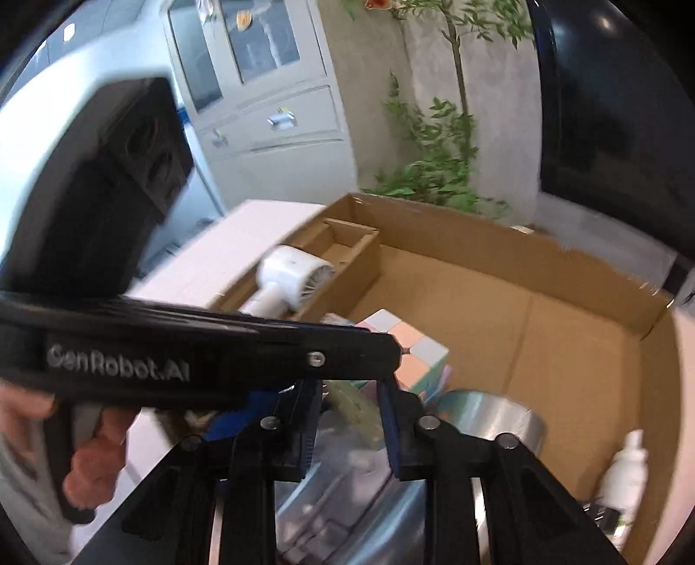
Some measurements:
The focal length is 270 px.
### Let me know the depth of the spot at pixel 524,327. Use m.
About 0.232 m from the camera.

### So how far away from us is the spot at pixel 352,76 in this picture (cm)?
Roughly 47.3 cm from the viewpoint.

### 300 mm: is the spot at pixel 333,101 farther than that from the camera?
yes

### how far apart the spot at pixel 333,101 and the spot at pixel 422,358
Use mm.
Straight line: 609 mm.

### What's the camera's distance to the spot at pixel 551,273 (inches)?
Around 8.6 in.

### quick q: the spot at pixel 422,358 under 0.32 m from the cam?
yes

